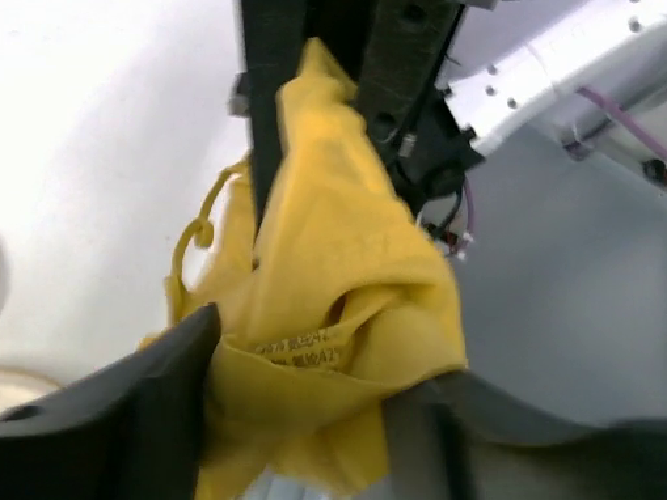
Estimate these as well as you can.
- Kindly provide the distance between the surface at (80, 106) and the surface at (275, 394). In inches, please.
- About 19.3 inches.
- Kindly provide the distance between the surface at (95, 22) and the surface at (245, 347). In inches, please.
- About 22.2 inches.
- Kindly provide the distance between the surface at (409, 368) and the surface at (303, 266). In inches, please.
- About 1.3 inches.
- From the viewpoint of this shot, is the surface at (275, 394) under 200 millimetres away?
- Yes.
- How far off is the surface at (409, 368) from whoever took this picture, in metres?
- About 0.100 metres.
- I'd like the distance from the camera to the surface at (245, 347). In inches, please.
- About 4.6 inches.
